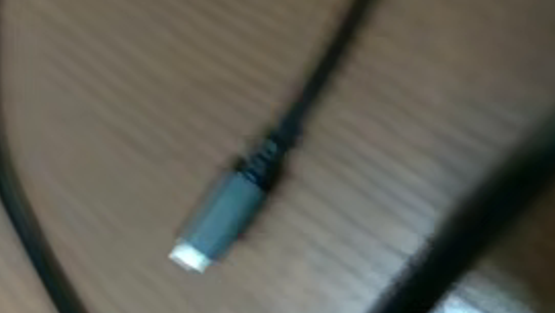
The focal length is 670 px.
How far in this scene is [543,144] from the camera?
0.355ft

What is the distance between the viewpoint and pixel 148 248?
0.169 metres

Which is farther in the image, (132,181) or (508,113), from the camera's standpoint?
(132,181)

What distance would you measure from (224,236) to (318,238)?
0.023 metres

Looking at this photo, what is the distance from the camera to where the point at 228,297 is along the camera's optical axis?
15.3cm

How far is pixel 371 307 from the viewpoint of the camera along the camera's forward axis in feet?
0.425

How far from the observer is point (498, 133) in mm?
113

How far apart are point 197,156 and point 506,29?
0.247 ft

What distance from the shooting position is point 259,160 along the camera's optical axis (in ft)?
0.473

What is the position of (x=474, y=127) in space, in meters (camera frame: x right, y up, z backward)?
(0.034, 0.005, -0.115)

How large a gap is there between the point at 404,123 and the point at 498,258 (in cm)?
3.0

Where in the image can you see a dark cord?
(547, 148)

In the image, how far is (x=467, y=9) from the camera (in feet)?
0.377

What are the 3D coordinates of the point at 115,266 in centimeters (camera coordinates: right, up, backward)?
(-4.3, -3.0, -17.7)

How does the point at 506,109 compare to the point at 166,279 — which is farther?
the point at 166,279

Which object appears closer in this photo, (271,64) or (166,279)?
(271,64)

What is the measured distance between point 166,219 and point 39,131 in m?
0.055

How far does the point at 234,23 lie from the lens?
0.146 meters
